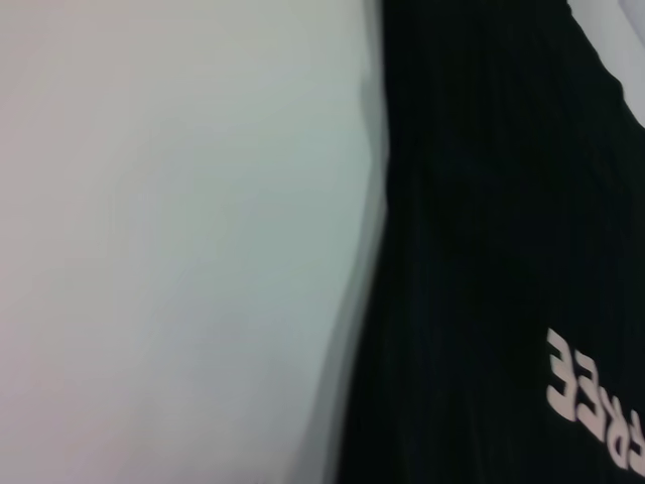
Estimate the camera's range to the spot at pixel (377,350). Give it in centimeters. Reply in plain English.
The spot at pixel (377,350) is at a depth of 24.1 cm.
The spot at pixel (531,211) further away than the spot at pixel (319,250)? Return a boolean.
true
What's the distance to the spot at pixel (215,31) from the camera position in centimeters? Reply in plain English.
The photo places the spot at pixel (215,31) at a depth of 23.6 cm.
Compute the norm of the vector from the spot at pixel (215,31) to the spot at pixel (355,441). Give it in centimeters. Reply in plain English.
Between the spot at pixel (215,31) and the spot at pixel (355,441), the distance is 16.1 cm.
In this picture, how far from the camera is the spot at pixel (135,339) in centimeters? Reply in plain English.
Seen from the camera, the spot at pixel (135,339) lies at a depth of 17.0 cm.
Which of the spot at pixel (598,305) and the spot at pixel (355,441) is at the front, depth-wise? Reply in plain English.
Of the spot at pixel (598,305) and the spot at pixel (355,441), the shallower in depth is the spot at pixel (355,441).
distance from the spot at pixel (531,211) to the spot at pixel (377,350) in centimeters? Reply in plain English.
The distance from the spot at pixel (531,211) to the spot at pixel (377,350) is 21.8 cm.
